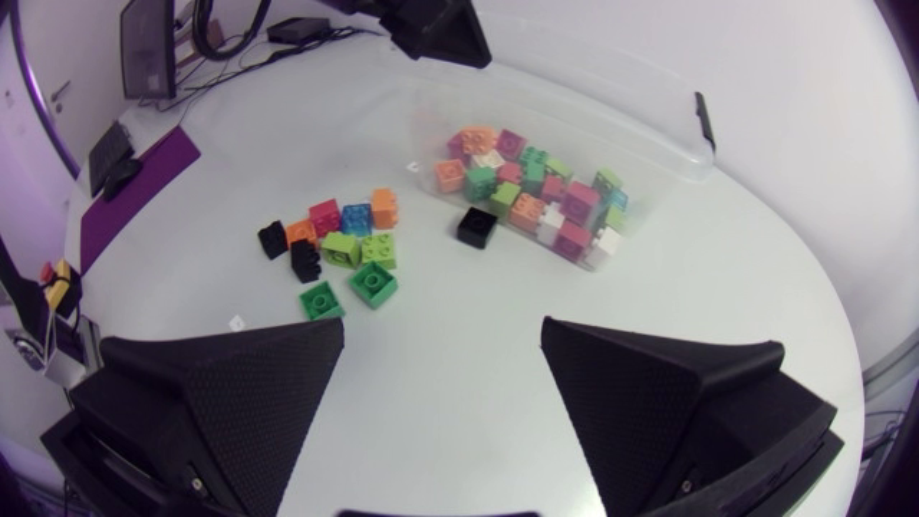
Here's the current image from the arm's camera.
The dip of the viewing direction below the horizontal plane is 56 degrees.
